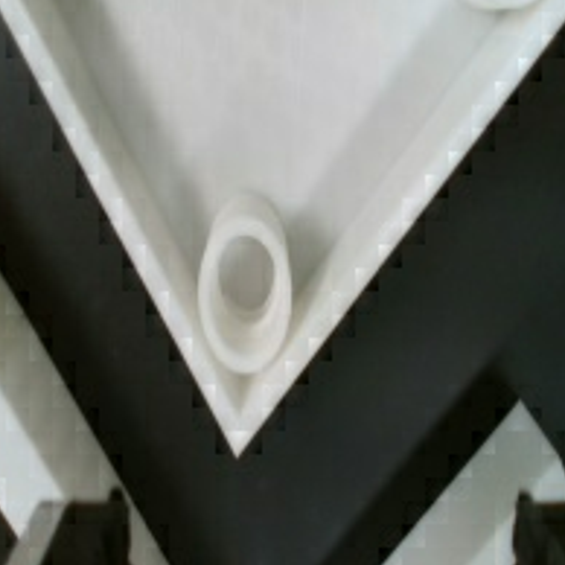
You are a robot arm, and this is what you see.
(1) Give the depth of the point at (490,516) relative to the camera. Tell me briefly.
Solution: 18.2 cm.
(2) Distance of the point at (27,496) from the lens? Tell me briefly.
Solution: Depth: 16.9 cm.
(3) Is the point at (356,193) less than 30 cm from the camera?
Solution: Yes.
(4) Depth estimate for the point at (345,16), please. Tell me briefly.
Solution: The camera is 17.2 cm from the point at (345,16).
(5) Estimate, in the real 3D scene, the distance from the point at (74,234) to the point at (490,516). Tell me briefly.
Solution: Close to 17.6 cm.
